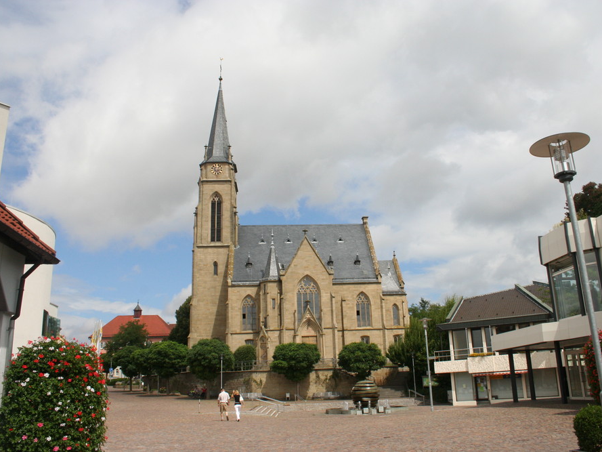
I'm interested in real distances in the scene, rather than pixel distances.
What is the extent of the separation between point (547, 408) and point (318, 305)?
35.4 m

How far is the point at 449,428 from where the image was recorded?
1833 centimetres

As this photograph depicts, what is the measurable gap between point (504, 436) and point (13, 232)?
13.7m

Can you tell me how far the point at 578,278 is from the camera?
2344cm

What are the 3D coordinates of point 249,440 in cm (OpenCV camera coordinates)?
(-173, 721, 1755)

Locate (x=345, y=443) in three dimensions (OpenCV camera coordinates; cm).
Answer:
(137, 664, 1589)

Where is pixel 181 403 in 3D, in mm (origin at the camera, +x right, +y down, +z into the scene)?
(-9632, 14272, 42150)

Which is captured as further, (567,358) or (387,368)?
(387,368)

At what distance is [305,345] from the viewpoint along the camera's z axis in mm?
48816

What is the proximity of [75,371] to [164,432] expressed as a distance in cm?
1196

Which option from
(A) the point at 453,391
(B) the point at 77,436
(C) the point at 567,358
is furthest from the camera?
(A) the point at 453,391

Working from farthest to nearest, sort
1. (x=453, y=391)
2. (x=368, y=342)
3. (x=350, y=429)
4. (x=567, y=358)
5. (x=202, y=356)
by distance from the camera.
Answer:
1. (x=368, y=342)
2. (x=202, y=356)
3. (x=453, y=391)
4. (x=567, y=358)
5. (x=350, y=429)

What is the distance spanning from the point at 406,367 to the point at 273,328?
14.3m

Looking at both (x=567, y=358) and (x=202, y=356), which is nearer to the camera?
(x=567, y=358)

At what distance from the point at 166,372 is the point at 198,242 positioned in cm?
1553

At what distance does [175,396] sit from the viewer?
52097 mm

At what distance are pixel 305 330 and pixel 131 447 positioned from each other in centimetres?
3956

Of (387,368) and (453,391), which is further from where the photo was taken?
(387,368)

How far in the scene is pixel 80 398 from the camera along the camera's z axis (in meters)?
9.90

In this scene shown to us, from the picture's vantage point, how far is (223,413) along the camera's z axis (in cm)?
2831

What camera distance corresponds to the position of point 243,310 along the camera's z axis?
58.0 m

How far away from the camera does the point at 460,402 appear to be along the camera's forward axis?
37.1 m

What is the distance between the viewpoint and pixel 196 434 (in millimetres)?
19867
